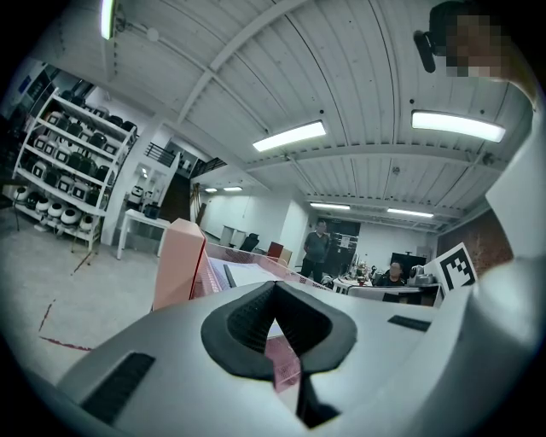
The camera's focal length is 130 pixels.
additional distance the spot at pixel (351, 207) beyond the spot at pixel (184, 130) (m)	2.0
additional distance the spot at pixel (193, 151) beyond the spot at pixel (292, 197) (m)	1.7
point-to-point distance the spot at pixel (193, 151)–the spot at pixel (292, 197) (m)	5.7
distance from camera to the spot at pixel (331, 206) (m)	3.5
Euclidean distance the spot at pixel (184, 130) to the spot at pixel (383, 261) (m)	6.9
